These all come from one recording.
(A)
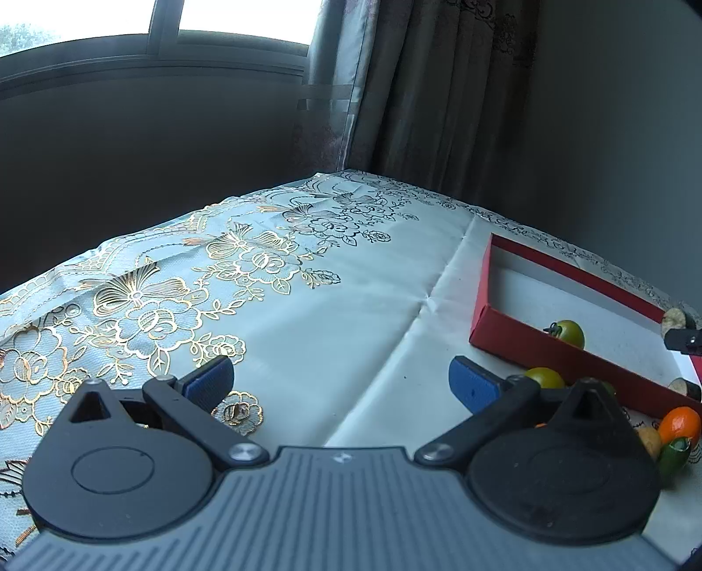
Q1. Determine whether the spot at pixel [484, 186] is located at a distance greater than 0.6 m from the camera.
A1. yes

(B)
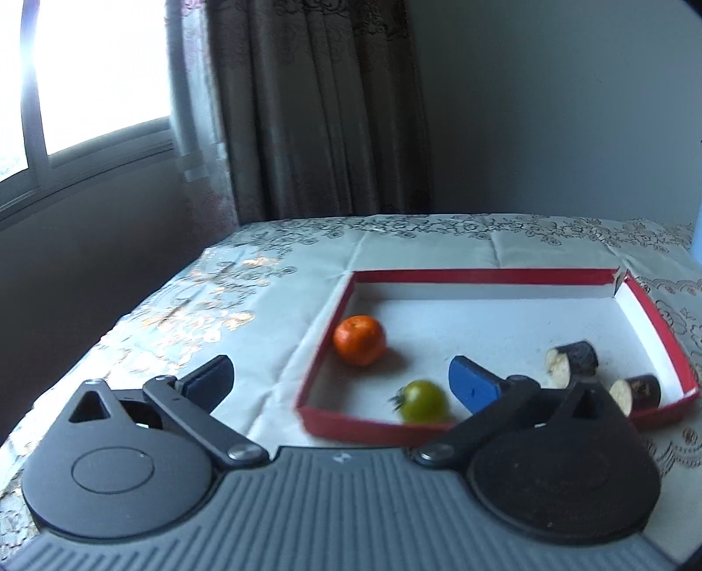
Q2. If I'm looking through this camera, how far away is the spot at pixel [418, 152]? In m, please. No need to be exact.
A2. approx. 1.20 m

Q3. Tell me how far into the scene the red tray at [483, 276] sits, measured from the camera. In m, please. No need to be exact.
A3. approx. 0.32 m

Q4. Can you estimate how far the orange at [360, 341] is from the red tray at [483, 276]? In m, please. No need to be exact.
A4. approx. 0.16 m

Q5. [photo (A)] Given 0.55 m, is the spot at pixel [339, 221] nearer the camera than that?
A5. yes

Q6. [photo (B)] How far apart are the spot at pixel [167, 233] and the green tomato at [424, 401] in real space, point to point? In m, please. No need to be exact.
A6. approx. 0.77 m

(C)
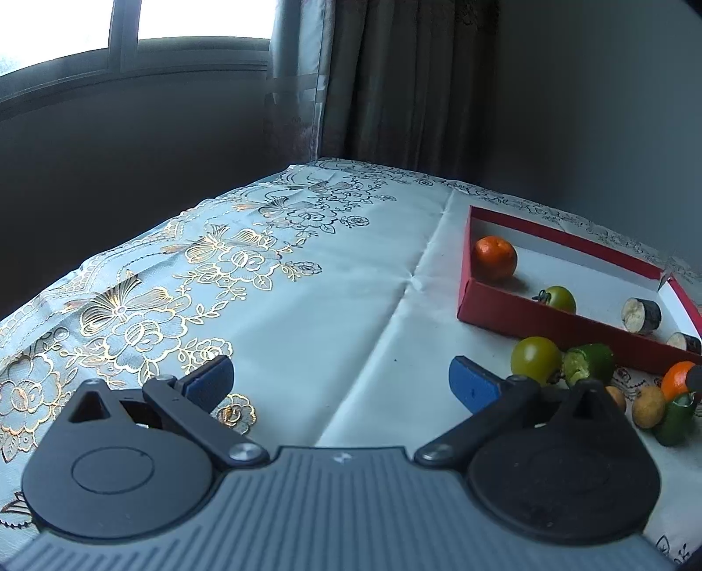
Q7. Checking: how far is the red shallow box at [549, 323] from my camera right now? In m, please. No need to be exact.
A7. approx. 0.20 m

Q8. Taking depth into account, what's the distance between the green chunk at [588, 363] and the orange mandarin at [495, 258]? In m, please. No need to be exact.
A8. approx. 0.13 m

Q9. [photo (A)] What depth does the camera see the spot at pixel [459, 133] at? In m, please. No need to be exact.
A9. approx. 0.87 m

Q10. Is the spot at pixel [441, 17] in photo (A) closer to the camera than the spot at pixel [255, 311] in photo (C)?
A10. no

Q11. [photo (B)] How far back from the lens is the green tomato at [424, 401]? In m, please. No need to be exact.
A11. approx. 0.19 m

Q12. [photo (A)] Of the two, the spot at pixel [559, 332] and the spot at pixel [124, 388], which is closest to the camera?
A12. the spot at pixel [124, 388]

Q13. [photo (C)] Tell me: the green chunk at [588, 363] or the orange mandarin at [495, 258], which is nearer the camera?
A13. the green chunk

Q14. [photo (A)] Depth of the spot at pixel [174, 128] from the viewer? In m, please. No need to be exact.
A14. approx. 0.61 m

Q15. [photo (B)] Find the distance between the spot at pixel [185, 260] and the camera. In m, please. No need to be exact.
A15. approx. 0.80 m

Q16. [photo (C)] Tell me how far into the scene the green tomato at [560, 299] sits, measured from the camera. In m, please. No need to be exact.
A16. approx. 0.21 m

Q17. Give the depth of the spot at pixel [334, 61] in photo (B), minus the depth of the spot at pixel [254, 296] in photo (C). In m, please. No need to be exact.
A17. 0.52 m

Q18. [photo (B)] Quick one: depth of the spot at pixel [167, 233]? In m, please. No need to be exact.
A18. approx. 0.75 m

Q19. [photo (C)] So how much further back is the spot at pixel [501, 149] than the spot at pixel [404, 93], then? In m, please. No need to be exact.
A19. approx. 0.38 m

